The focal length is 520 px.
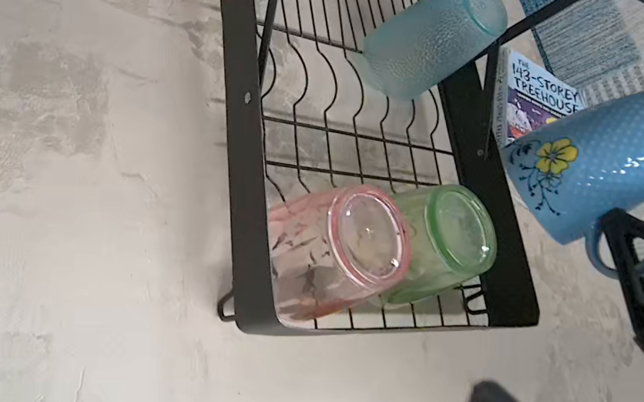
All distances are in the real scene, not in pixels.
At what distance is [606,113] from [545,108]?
1.028ft

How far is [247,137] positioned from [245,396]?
17.4cm

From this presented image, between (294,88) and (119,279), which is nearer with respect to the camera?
(119,279)

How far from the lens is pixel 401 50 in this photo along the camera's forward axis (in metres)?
0.507

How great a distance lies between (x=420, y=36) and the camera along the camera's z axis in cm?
49.0

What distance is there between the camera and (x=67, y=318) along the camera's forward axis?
1.060 ft

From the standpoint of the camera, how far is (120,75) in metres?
0.383

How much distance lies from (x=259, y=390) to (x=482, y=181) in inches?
11.93

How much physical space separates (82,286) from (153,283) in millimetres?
50

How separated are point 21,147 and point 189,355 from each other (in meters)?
0.180

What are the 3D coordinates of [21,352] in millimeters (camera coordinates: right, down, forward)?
(-184, 87, 303)

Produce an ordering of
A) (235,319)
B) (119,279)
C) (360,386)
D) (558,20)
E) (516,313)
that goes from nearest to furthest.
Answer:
(119,279) → (235,319) → (360,386) → (516,313) → (558,20)

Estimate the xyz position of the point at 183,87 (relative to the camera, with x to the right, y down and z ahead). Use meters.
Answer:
(-0.119, -0.090, 0.417)

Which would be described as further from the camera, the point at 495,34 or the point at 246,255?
the point at 495,34

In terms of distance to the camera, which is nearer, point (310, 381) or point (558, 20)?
point (310, 381)

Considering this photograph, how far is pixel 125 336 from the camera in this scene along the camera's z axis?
1.129 ft

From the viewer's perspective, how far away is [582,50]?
0.851 metres

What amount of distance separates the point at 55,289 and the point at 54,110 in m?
0.119

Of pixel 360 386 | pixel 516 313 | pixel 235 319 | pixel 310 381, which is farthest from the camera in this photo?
pixel 516 313

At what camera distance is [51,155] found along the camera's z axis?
1.103 feet

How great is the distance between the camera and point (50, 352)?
1.025ft

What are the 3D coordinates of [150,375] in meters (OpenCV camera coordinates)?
(-0.117, 0.108, 0.350)

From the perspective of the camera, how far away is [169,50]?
416 mm
